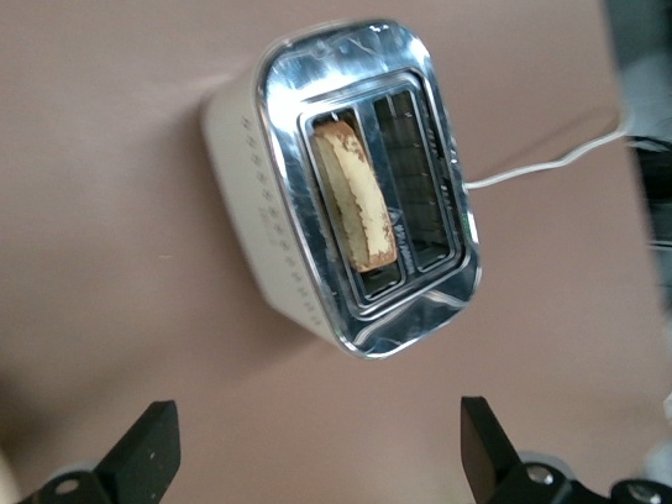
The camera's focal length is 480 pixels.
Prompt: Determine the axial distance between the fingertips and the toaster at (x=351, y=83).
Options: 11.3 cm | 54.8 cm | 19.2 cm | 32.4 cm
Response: 19.2 cm

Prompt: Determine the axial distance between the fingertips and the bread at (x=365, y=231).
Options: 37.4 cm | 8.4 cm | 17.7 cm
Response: 17.7 cm

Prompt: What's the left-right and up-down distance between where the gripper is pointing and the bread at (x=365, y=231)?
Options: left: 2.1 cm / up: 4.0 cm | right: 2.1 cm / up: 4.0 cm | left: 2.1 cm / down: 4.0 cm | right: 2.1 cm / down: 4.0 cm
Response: right: 2.1 cm / up: 4.0 cm

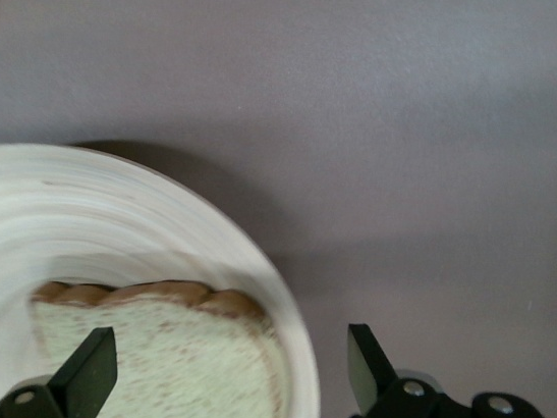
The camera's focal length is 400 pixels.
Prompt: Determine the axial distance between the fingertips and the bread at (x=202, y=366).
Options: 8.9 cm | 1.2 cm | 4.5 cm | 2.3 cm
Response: 4.5 cm

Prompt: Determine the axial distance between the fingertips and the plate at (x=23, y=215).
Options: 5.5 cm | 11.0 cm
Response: 5.5 cm

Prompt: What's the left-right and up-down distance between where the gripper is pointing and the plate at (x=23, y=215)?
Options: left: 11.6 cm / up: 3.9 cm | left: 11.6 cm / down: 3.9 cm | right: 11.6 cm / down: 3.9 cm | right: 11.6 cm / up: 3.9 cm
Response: left: 11.6 cm / up: 3.9 cm

